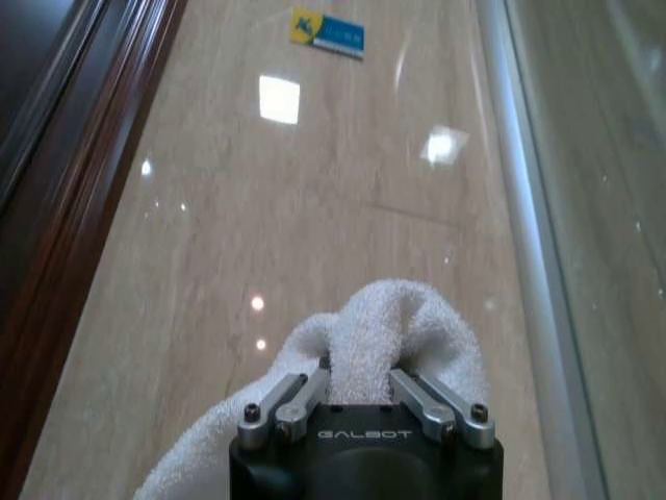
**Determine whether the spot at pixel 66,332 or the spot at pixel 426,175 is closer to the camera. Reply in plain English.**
Looks like the spot at pixel 66,332.

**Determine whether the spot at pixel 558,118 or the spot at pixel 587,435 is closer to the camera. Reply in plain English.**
Looks like the spot at pixel 587,435.

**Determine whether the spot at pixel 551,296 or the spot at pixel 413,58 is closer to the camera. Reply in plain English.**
Looks like the spot at pixel 551,296.

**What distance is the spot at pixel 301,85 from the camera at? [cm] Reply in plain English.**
The spot at pixel 301,85 sits about 49.8cm away.

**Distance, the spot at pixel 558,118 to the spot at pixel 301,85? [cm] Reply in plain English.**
Approximately 42.3cm.

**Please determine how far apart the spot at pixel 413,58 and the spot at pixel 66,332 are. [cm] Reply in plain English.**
About 55.3cm apart.

